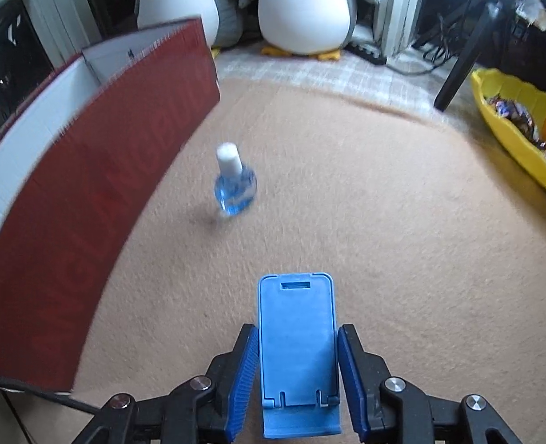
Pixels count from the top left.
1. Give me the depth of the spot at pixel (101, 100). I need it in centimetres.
13.5 centimeters.
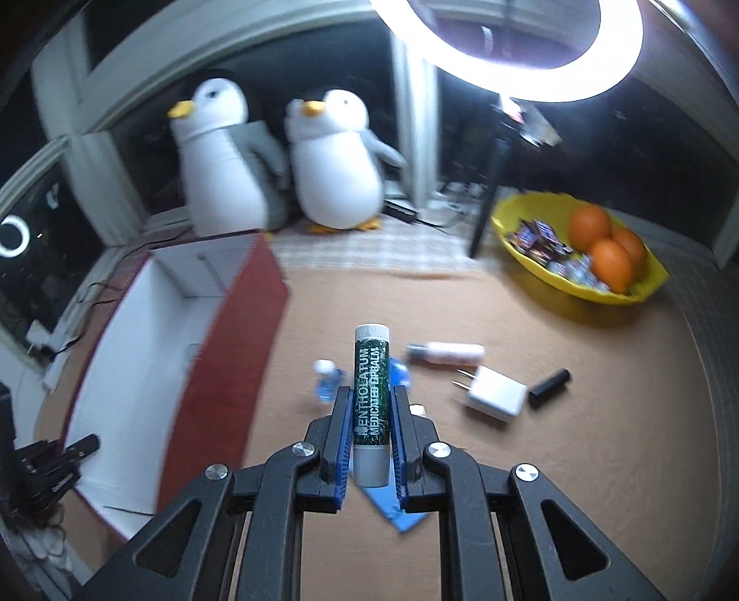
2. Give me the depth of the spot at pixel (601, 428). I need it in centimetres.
20.3 centimeters.
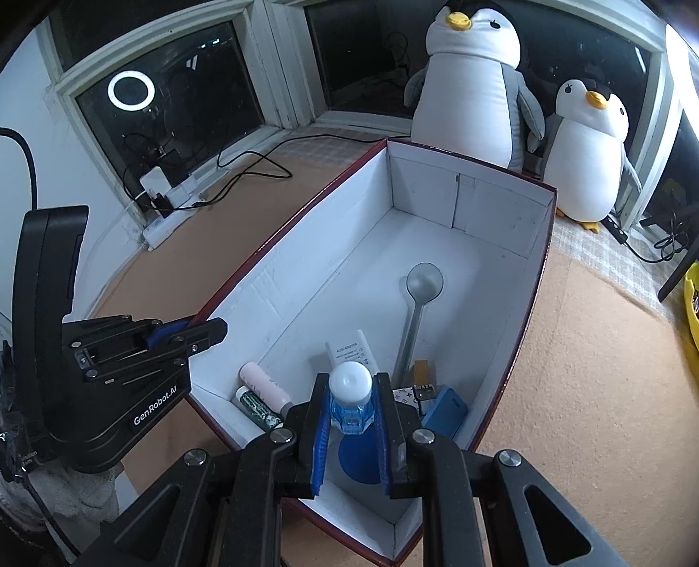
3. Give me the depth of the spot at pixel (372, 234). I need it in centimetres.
33.4 centimeters.
